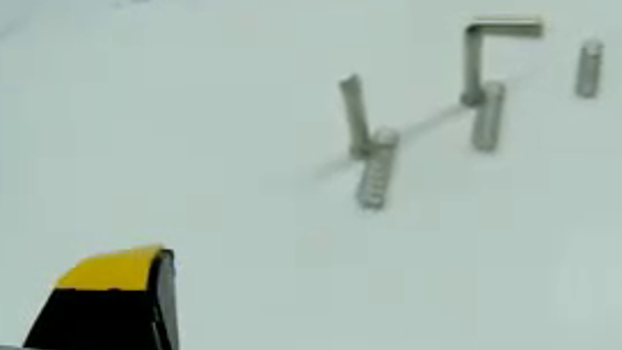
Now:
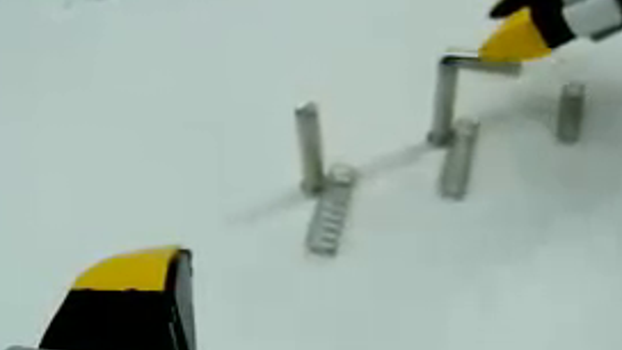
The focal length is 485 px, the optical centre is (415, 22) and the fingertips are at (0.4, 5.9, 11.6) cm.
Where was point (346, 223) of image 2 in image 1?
[391, 181]
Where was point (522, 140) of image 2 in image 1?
[548, 97]
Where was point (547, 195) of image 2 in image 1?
[572, 146]
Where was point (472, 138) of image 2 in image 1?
[500, 97]
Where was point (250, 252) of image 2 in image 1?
[303, 214]
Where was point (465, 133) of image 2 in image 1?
[494, 93]
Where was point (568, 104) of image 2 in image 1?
[587, 61]
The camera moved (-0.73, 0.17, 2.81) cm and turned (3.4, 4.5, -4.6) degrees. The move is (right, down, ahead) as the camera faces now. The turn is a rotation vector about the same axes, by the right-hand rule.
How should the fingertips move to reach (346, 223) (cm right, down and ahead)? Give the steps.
In image 1: (391, 181)
Lens distortion: too large to triangulate
Depth ≈ 23.6 cm
Right of the camera ≈ -3.6 cm
Down from the camera ≈ 10.5 cm
Offset = (right, down, depth) − fingertips = (-3.6, 10.5, 23.6) − (0.4, 5.9, 11.6) = (-4.0, 4.6, 12.0) cm
Would the fingertips close on that exact spot? no
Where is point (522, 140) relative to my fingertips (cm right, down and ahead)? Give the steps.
In image 1: (548, 97)
Lens distortion: small
With the camera's turn undone = (548, 97) rotated by (-3.4, -4.5, 4.6) degrees = (502, 134)
Shift in x = 502 − 522 = -20 px
Pixels from centre = 502 − 415 = 87 px
Depth = (focal length × move right − pixels from centre × move ahead) ÷ shift = (485 × (-0.73) − 87 × 2.81) ÷ (-20) = (-354.05 − 244.47) ÷ (-20) = -598.52 ÷ (-20) = 29.9 cm
Right of the camera ≈ 6.8 cm
Down from the camera ≈ 7.6 cm
Offset = (right, down, depth) − fingertips = (6.8, 7.6, 29.9) − (0.4, 5.9, 11.6) = (6.4, 1.7, 18.3) cm
Would the fingertips close on that exact spot? no
